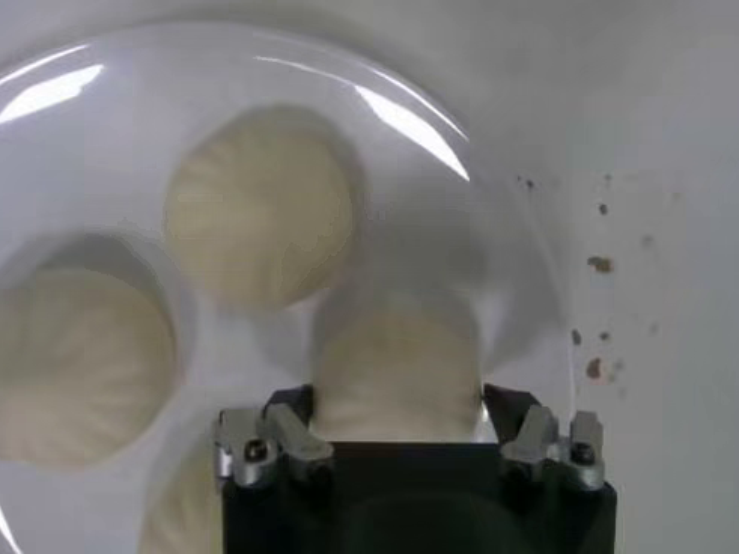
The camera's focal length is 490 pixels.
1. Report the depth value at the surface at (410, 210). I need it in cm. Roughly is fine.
about 24 centimetres
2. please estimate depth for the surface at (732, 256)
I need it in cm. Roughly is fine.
about 27 centimetres
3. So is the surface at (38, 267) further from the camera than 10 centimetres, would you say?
yes
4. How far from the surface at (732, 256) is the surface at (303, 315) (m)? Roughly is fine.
about 0.24 metres
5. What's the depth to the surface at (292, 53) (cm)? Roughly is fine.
about 21 centimetres
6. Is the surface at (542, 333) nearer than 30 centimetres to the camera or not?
yes
